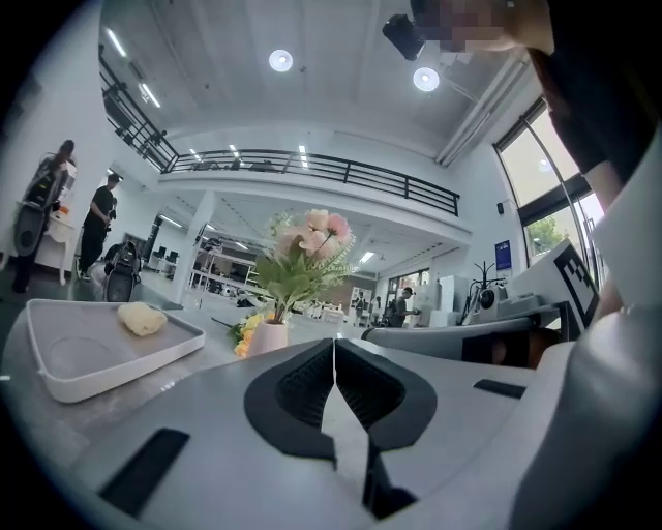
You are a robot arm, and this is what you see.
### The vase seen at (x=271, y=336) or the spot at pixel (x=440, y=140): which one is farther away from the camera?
spot at pixel (x=440, y=140)

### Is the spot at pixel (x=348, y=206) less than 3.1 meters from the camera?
Yes.

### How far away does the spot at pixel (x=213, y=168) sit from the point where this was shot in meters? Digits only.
2.86

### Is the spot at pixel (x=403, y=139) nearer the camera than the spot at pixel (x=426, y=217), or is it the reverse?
spot at pixel (x=426, y=217)

